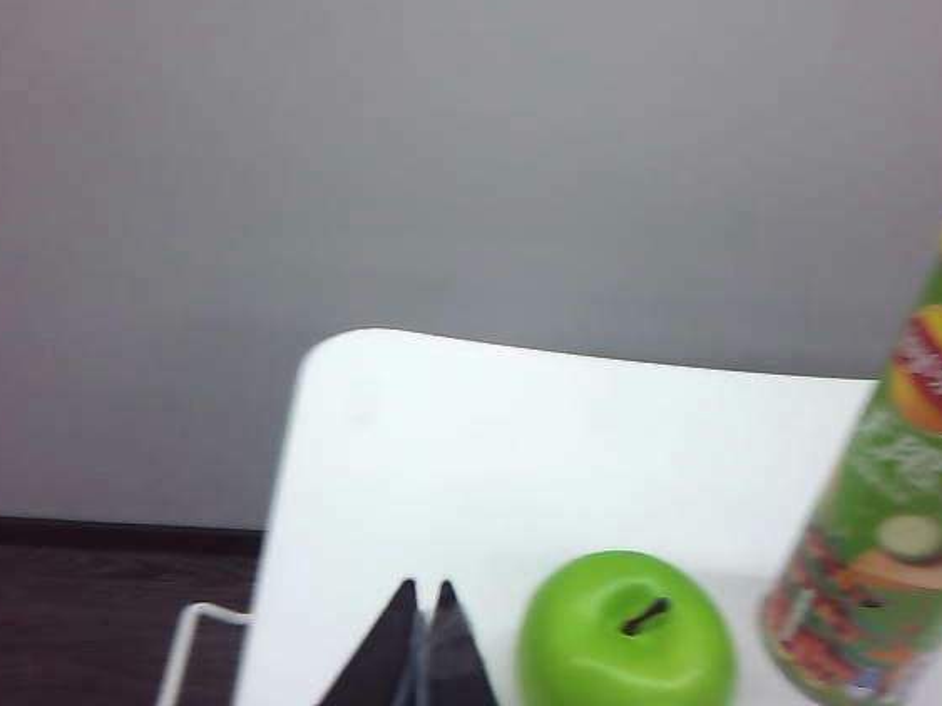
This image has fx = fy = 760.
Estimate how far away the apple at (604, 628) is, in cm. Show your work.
Physical size ≈ 7.2 cm
Edge pixels: (521, 628), (725, 628)
Apparent size = 725 - 521 = 204 px
Distance from the camera = focal length · physical size / apparent size = 760 · 7.2 / 204 = 26.8 cm
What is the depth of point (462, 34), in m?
0.706
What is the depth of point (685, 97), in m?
0.752
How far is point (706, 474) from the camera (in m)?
0.427
